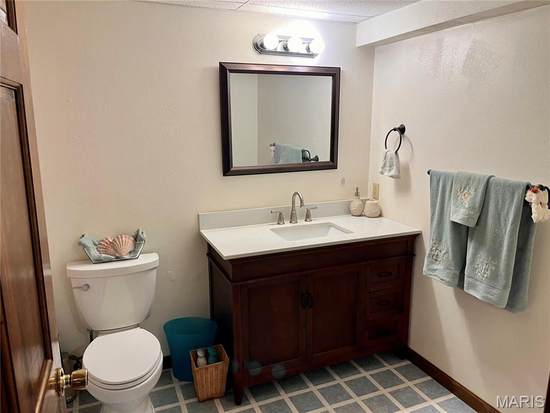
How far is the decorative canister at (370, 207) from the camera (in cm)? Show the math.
Endpoints: (371, 198), (371, 217)
Physical span ≈ 14.1 cm
Apparent span = 217 - 198 = 19 px
Focal length ≈ 410 px
Distance from the camera = focal length · physical span / apparent span = 410 · 14.1 / 19 = 304.3 cm
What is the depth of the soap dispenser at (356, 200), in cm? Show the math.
Endpoints: (357, 186), (357, 216)
Physical span ≈ 21.2 cm
Apparent span = 216 - 186 = 30 px
Distance from the camera = focal length · physical span / apparent span = 410 · 21.2 / 30 = 289.7 cm
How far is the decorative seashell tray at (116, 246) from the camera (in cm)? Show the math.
Endpoints: (78, 243), (145, 238)
Physical span ≈ 38.6 cm
Apparent span = √((145 - 78)² + (243 - 238)²) = 67 px
Distance from the camera = focal length · physical span / apparent span = 410 · 38.6 / 67 = 236.2 cm
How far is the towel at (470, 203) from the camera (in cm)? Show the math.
Endpoints: (474, 173), (460, 224)
Physical span ≈ 26.7 cm
Apparent span = √((474 - 460)² + (224 - 173)²) = 53 px
Distance from the camera = focal length · physical span / apparent span = 410 · 26.7 / 53 = 206.5 cm
